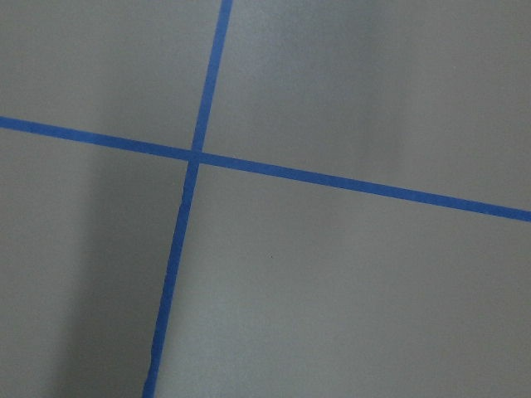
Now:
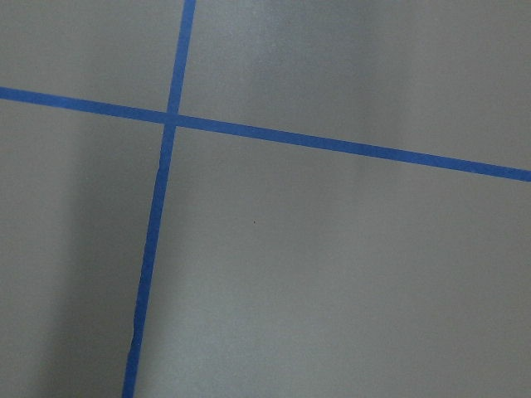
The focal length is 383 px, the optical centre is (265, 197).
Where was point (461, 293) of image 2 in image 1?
[471, 333]
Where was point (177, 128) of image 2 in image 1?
[201, 165]
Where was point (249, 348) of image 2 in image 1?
[263, 381]
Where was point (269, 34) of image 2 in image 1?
[291, 78]
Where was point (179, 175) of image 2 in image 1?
[201, 210]
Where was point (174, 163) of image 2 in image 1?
[197, 199]
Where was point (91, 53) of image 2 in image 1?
[122, 91]
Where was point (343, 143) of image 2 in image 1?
[359, 184]
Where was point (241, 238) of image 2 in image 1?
[258, 273]
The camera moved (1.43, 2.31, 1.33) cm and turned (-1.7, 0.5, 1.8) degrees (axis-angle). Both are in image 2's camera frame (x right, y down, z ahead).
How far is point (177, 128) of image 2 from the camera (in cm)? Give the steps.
In image 1: (201, 165)
Lens distortion: small
Without the rotation = (201, 165) rotated by (1.7, -0.5, -1.8) degrees = (196, 156)
Parallax in y = 156 - 128 = 28 px
Pixels from centre = 156 - 197 = -41 px
Depth = (focal length * move down - pixels from centre * move ahead) / parallax = (383 * 2.31 - (-41) * 1.33) / 28 = (884.73 - (-54.53)) / 28 = 939.26 / 28 = 33.5 cm
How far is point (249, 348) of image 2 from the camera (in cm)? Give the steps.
In image 1: (263, 381)
Lens distortion: small
Without the rotation = (263, 381) rotated by (1.7, -0.5, -1.8) degrees = (265, 367)
Parallax in y = 367 - 348 = 19 px
Pixels from centre = 367 - 197 = 170 px
Depth = (focal length * move down - pixels from centre * move ahead) / parallax = (383 * 2.31 - 170 * 1.33) / 19 = (884.73 - 226.1) / 19 = 658.63 / 19 = 34.7 cm
